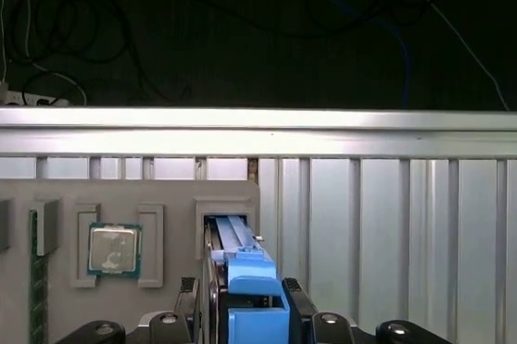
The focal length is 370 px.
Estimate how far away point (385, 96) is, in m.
1.14
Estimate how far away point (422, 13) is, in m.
1.13
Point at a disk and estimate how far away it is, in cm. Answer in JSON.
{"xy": [241, 251], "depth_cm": 15.3}
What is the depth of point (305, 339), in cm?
11.2
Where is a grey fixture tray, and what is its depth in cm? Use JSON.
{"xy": [111, 194], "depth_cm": 26.7}
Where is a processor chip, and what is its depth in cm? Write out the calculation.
Position in the image: (115, 250)
Endpoints: (89, 248), (139, 251)
Apparent span = √((139 - 89)² + (251 - 248)²) = 50 px
Actual span ≈ 3.5 cm
Depth = focal length × actual span / apparent span = 370 × 3.5 / 50 = 25.9 cm
